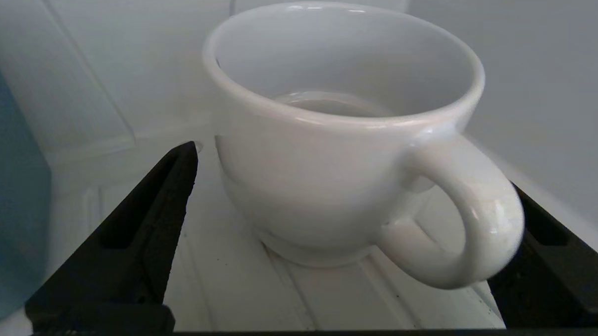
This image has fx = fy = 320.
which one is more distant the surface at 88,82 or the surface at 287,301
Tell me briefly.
Probably the surface at 88,82.
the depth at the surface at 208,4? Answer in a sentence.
It's 0.150 metres away.
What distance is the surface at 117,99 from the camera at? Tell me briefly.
About 0.169 metres.
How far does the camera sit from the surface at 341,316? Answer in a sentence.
The surface at 341,316 sits about 0.121 metres away.
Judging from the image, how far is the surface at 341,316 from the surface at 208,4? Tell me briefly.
Just about 0.147 metres.
